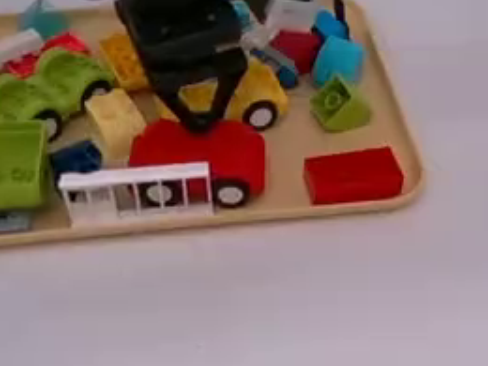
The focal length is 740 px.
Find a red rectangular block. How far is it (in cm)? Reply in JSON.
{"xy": [361, 175], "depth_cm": 51.2}
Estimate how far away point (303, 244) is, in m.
0.502
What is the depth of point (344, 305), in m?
0.471
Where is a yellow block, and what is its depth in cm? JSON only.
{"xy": [119, 122], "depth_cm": 54.4}
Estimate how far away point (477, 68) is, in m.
0.636
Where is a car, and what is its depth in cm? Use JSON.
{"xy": [231, 147], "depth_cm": 51.7}
